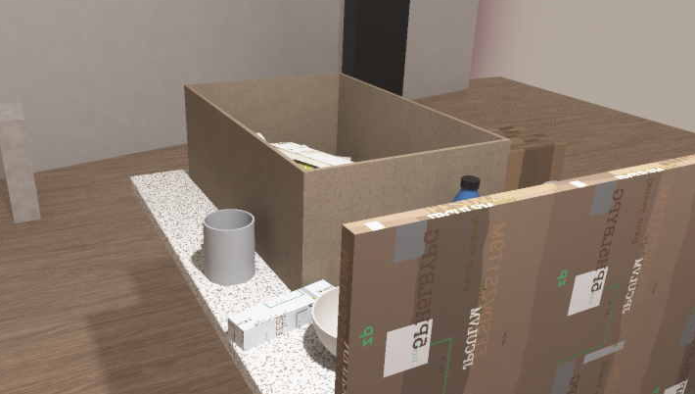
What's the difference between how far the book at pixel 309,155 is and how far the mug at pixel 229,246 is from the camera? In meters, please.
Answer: about 0.226 m
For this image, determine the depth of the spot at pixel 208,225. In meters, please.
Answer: about 0.979 m
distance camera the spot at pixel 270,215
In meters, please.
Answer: about 1.023 m
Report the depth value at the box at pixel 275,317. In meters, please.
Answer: about 0.868 m
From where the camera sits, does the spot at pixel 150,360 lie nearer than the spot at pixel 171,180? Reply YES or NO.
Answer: NO
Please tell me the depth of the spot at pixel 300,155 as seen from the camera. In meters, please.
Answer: about 1.189 m
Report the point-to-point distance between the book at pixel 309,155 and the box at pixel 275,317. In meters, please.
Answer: about 0.420 m
